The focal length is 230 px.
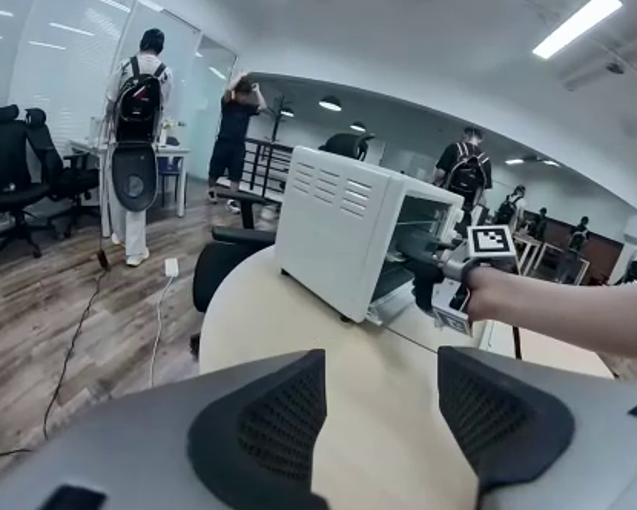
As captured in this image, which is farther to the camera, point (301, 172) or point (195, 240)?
point (195, 240)

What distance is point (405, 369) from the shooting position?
32.3 centimetres

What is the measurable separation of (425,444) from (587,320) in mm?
239

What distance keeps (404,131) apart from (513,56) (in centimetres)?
222.3

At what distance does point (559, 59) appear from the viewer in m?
1.410

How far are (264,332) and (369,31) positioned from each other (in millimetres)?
4121

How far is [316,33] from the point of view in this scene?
2.848m

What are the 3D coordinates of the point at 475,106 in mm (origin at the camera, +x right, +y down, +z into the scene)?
(2122, -2169, 2406)

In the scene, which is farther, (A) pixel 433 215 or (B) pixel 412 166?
(B) pixel 412 166

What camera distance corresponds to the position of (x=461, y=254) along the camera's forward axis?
0.918 feet

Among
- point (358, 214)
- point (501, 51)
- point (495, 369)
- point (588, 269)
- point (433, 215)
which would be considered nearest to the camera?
point (495, 369)

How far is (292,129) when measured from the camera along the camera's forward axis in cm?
449.8

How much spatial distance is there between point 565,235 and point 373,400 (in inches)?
212.53

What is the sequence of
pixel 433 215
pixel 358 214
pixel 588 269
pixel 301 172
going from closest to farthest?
pixel 358 214 < pixel 301 172 < pixel 433 215 < pixel 588 269

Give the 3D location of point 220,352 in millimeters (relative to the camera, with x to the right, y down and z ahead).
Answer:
(-139, 132, 313)

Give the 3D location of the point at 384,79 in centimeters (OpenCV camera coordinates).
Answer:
(83.0, -261.3, 278.3)

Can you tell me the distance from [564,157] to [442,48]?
254.5 centimetres

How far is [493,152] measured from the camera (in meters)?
3.256

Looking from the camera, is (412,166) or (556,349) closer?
(556,349)

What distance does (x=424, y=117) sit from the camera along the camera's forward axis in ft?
11.022

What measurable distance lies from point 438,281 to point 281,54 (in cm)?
454.0

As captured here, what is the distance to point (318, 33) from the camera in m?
2.838

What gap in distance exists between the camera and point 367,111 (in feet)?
12.461
